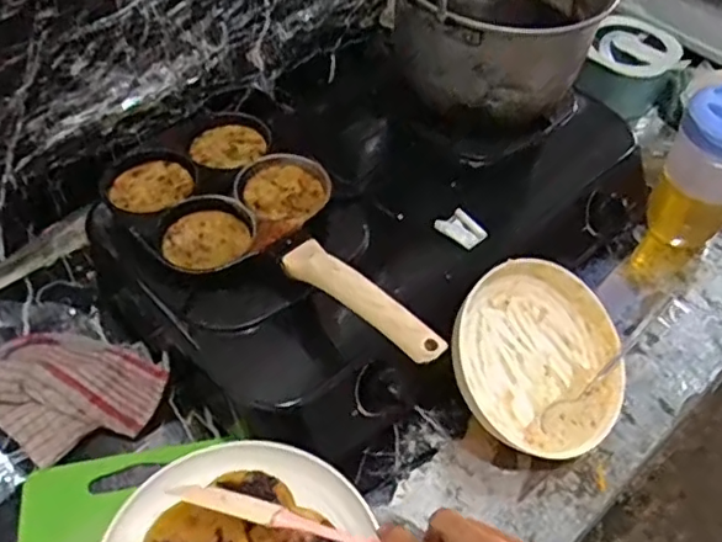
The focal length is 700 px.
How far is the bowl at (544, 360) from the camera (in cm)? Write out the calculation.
Endpoints: (538, 258), (538, 457)
Real size ≈ 19.5 cm
Apparent size = 457 - 258 = 199 px
Distance = focal length * real size / apparent size = 700 * 19.5 / 199 = 68.6 cm
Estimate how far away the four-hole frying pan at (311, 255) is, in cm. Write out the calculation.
Endpoints: (266, 155), (423, 363)
Real size ≈ 23.1 cm
Apparent size = sqrt((423 - 266)^2 + (363 - 155)^2) = 261 px
Distance = focal length * real size / apparent size = 700 * 23.1 / 261 = 62.0 cm
